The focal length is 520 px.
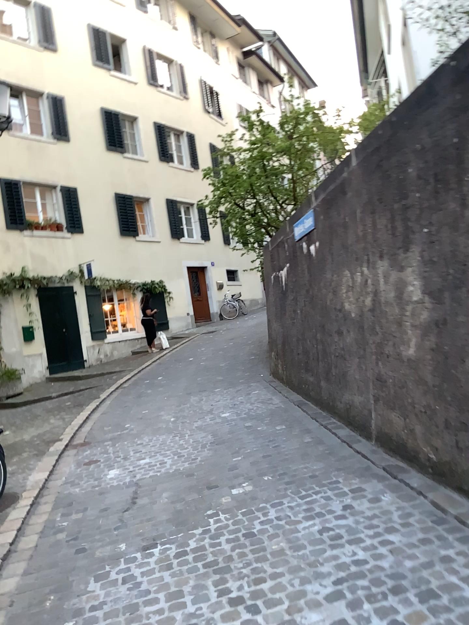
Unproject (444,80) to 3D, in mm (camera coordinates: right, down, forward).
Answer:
(1224, -1305, 3012)

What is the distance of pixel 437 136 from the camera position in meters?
3.09

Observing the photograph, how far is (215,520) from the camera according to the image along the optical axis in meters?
3.31

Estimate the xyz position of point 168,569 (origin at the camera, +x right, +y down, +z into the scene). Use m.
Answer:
(-0.35, 1.41, 2.78)

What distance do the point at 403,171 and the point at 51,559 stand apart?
3363 millimetres

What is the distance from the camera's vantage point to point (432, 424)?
10.9 ft

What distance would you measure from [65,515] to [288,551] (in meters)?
1.83

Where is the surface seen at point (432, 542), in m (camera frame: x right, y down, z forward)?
(1.02, 1.21, 2.66)

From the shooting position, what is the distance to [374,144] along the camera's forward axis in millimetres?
4055

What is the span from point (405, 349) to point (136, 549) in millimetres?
2177

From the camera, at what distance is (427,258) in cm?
331

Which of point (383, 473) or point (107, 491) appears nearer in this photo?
point (383, 473)

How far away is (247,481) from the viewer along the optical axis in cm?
390

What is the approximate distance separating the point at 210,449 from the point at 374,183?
9.05 feet

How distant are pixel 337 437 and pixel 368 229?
1828 mm

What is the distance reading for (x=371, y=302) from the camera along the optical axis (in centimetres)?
417

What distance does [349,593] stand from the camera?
2.32m

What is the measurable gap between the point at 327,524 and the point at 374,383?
1475 millimetres

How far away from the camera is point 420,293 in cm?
341
